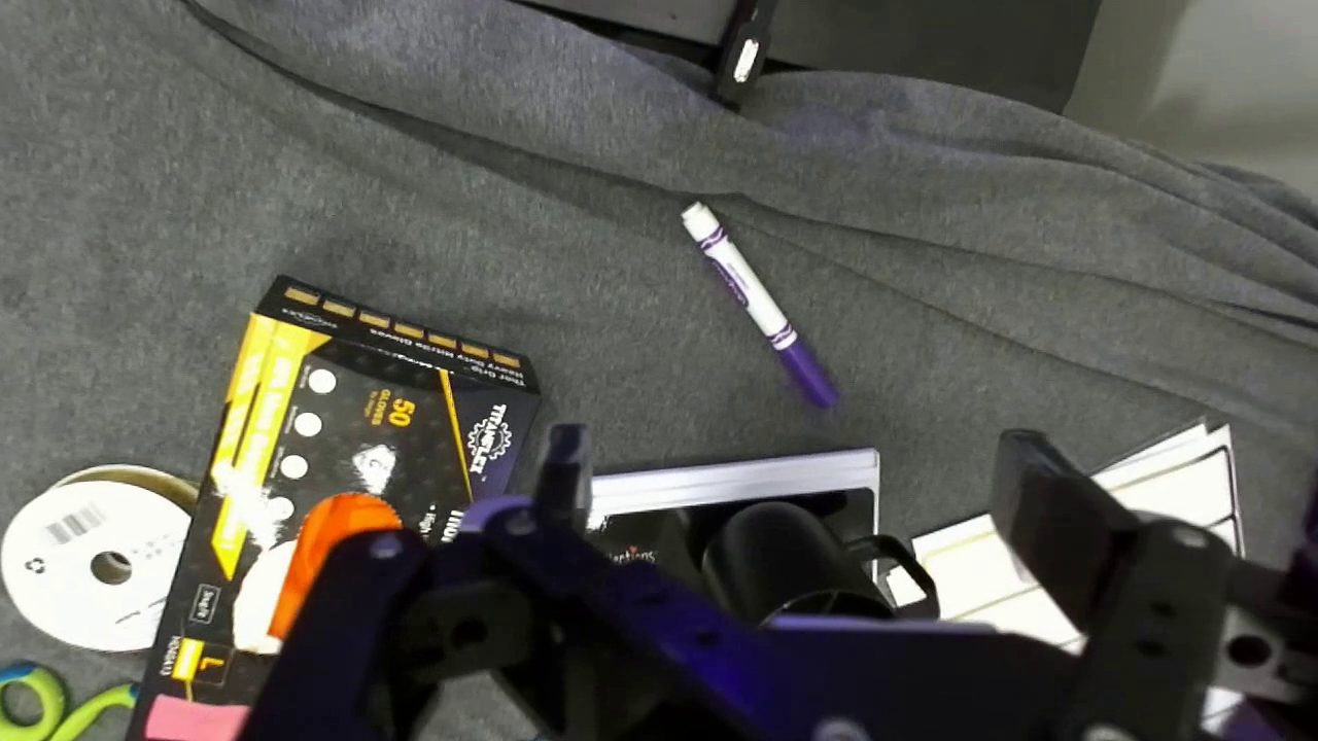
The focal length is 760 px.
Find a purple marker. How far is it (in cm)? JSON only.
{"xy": [702, 224], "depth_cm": 40.0}
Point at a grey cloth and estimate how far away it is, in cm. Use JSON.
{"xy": [1032, 276], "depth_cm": 43.6}
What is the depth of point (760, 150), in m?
0.371
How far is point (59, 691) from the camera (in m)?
0.427
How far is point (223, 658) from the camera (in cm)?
36.4
